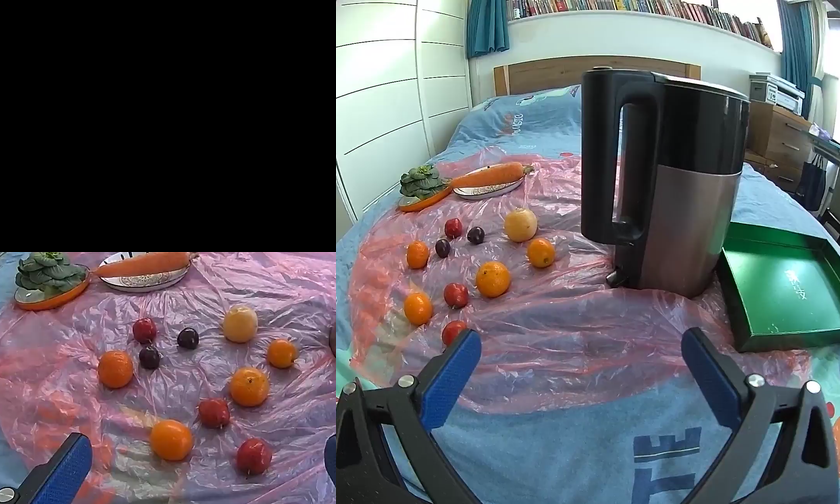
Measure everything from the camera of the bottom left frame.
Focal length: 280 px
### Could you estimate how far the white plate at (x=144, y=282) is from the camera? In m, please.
0.504 m.

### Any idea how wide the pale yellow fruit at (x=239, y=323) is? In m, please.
0.049 m.

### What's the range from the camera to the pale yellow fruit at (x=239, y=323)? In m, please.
0.371 m.

